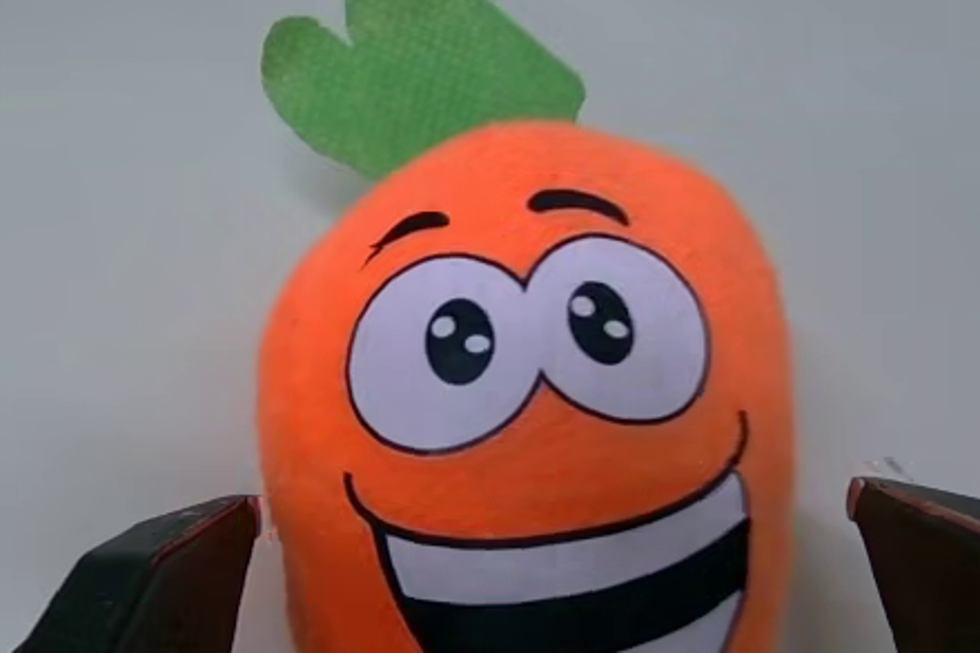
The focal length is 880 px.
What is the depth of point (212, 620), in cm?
8.2
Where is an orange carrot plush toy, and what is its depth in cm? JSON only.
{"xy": [526, 404], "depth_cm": 9.1}
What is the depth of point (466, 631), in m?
0.09
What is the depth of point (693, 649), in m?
0.09
